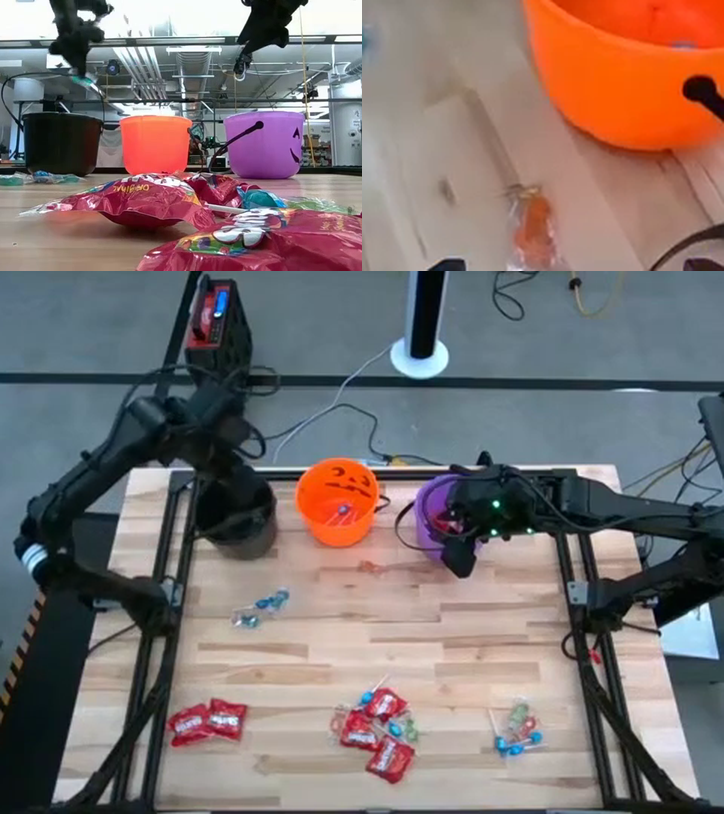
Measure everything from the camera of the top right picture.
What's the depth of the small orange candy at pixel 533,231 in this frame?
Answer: about 38.1 centimeters
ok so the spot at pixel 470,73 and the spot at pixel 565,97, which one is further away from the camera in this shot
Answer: the spot at pixel 470,73
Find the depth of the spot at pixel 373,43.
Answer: about 46.4 centimeters
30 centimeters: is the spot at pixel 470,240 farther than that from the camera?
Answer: yes
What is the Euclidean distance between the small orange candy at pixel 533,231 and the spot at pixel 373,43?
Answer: about 19.7 centimeters
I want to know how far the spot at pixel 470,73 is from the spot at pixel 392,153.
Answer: about 8.3 centimeters
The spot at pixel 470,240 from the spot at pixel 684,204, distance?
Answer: about 13.9 centimeters
